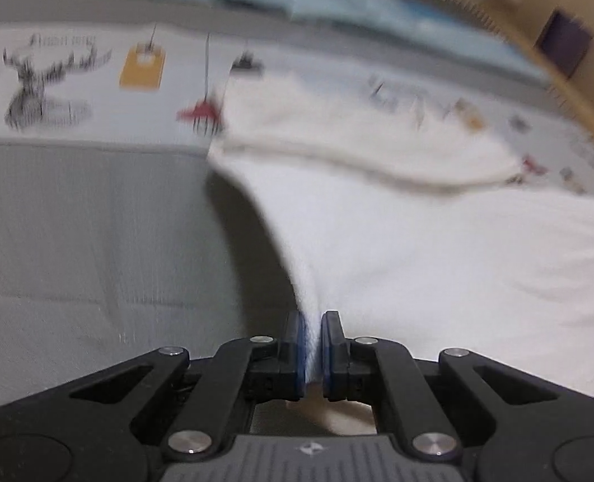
Nearer to camera: the point at (x=62, y=81), or the point at (x=569, y=67)? Format: JSON
Answer: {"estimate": "point at (x=62, y=81)"}
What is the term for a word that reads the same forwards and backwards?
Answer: A palindrome.
Distance from the point at (x=64, y=202) to the point at (x=569, y=67) (centimetres)? Format: JSON
Answer: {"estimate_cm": 181.2}
what is distance between the point at (x=45, y=226) and the point at (x=62, y=81)
Give it in centimetres. Format: JSON
Answer: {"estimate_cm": 26.0}
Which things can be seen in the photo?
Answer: The photo shows a dark gripper, a white cloth item, a grey surface, a white printed strip with a deer motif, and some light blue material.
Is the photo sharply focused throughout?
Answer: No, much of the photo is blurry, particularly the background.
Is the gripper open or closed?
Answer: The gripper's fingers are nearly closed, with the edge of some fabric between or just behind them.
